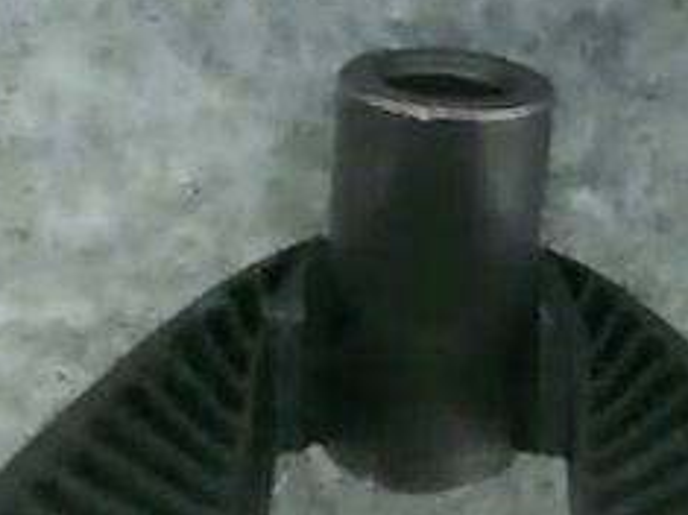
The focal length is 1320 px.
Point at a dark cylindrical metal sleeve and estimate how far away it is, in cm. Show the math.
Position in the image: (440, 130)
Endpoints: (423, 488), (447, 50)
Size in pixels = √((447 - 423)² + (488 - 50)²) = 439 px
Actual size ≈ 3.9 cm
Depth = focal length · actual size / size in pixels = 1320 · 3.9 / 439 = 11.7 cm
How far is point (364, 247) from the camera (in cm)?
11.3
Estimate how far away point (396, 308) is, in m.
0.113
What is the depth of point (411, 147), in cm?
11.0
